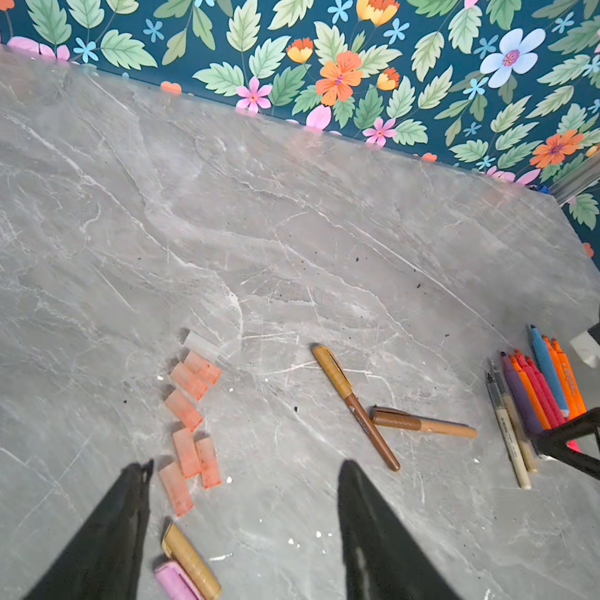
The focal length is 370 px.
Input: Suppose two grippers wait at opposite side edges of the image. Which one, right or left, has the longer reach to the purple pen cap at (172,575)?
Output: Right
Input: If the gripper moved sideways into the purple pen cap at (172,575), which side of the gripper, left or right, would lead into the contact, as the camera sees it?
Output: Left
